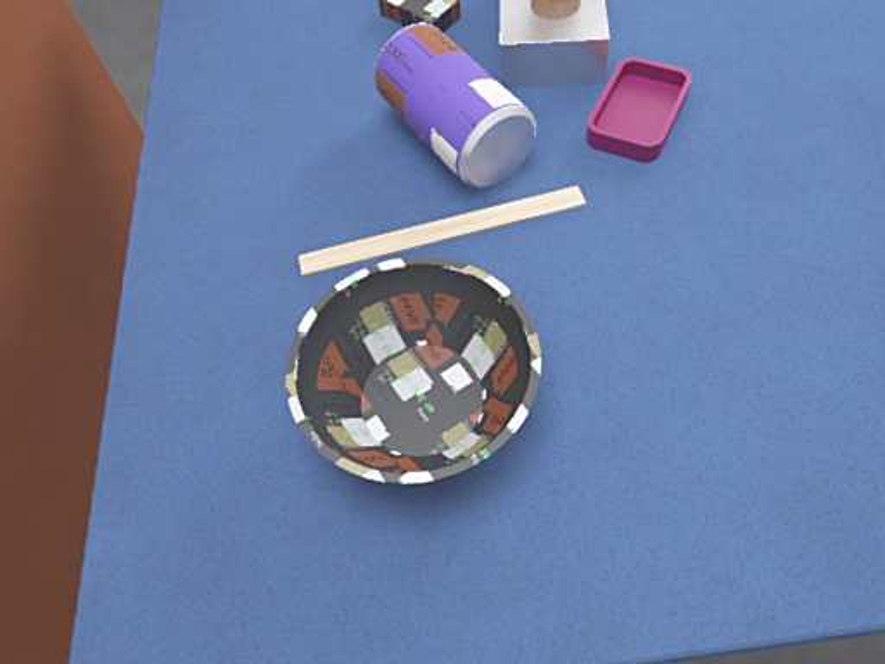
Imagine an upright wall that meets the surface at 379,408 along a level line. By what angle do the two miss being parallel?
about 90°

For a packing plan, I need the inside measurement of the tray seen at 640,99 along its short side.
about 5 centimetres

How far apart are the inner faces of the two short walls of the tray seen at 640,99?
about 8 centimetres

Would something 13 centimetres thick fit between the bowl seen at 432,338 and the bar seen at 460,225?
no

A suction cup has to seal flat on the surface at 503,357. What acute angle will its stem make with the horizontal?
about 33°

